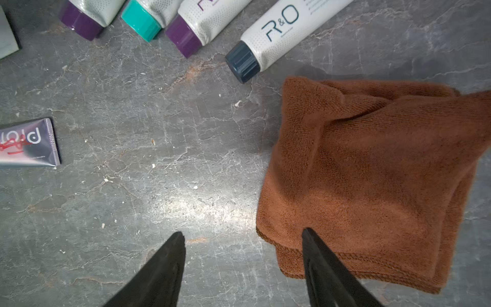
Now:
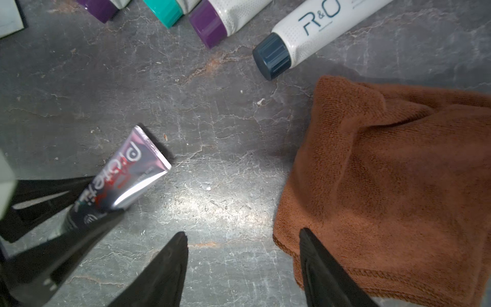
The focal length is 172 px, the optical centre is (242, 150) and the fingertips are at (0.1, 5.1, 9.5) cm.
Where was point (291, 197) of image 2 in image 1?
[268, 190]
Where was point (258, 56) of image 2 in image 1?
[229, 63]
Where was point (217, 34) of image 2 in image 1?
[192, 45]
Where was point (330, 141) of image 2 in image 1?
[294, 136]
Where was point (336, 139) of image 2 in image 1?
[300, 134]
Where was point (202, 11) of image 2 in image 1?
[176, 25]
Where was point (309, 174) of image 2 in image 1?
[280, 167]
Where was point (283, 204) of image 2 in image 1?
[262, 197]
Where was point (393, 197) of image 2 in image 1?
[358, 183]
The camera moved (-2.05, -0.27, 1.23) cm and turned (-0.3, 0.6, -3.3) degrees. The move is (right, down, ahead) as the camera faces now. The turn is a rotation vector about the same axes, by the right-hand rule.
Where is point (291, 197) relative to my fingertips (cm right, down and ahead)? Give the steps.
Match in image 1: (268, 190)
Lens distortion: small
Corrected for the turn = (268, 190) rotated by (0.3, -0.6, 3.3) degrees = (264, 190)
Shift in x = 264 - 291 = -27 px
Pixels from centre = 264 - 242 = 22 px
Depth = (focal length * move right - pixels from centre * move ahead) / shift = (172 * (-2.05) - 22 * 1.23) / (-27) = (-352.6 - 27.06) / (-27) = -379.66 / (-27) = 14.1 cm
Right of the camera: about 4.0 cm
Down from the camera: about 3.6 cm
Offset = (right, down, depth) - fingertips = (4.0, 3.6, 14.1) - (0.1, 5.1, 9.5) = (3.9, -1.5, 4.6) cm
Is that point where the fingertips would close? no
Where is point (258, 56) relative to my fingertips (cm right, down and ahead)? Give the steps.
Match in image 1: (229, 63)
Lens distortion: small
Corrected for the turn = (229, 63) rotated by (0.3, -0.6, 3.3) degrees = (232, 61)
Shift in x = 232 - 258 = -26 px
Pixels from centre = 232 - 242 = -10 px
Depth = (focal length * move right - pixels from centre * move ahead) / shift = (172 * (-2.05) - (-10) * 1.23) / (-26) = (-352.6 - (-12.3)) / (-26) = -340.3 / (-26) = 13.1 cm
Right of the camera: about 1.2 cm
Down from the camera: about -6.6 cm
Offset = (right, down, depth) - fingertips = (1.2, -6.6, 13.1) - (0.1, 5.1, 9.5) = (1.1, -11.7, 3.6) cm
Is that point where the fingertips would close? no
